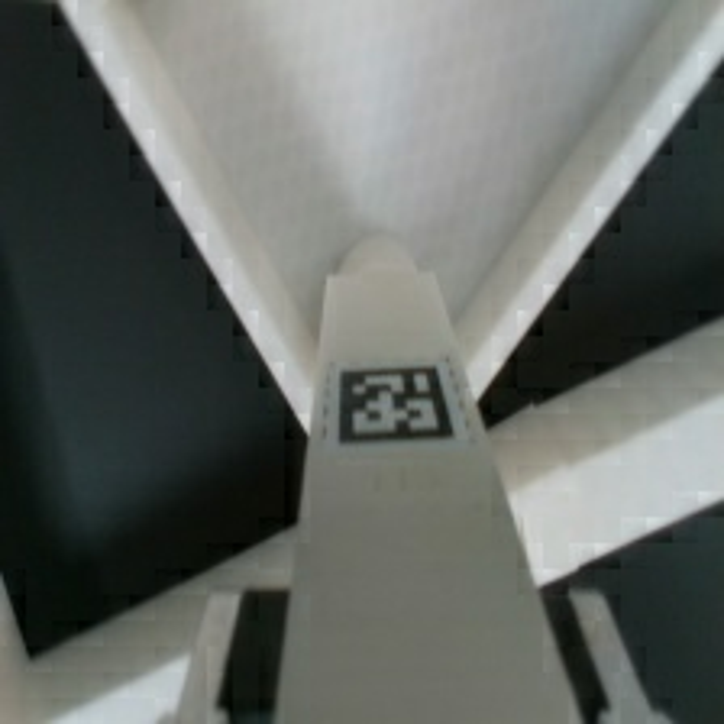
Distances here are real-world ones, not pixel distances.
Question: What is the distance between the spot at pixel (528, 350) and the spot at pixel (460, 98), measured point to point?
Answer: Roughly 2.2 in.

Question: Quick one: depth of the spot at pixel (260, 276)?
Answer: Roughly 6.3 in.

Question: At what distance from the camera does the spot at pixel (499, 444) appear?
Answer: Roughly 7.0 in.

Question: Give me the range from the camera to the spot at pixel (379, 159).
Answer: Roughly 6.7 in.

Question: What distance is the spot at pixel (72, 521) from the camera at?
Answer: Roughly 7.5 in.

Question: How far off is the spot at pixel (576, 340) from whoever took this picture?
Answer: Roughly 7.2 in.

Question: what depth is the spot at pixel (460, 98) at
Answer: Roughly 6.6 in.

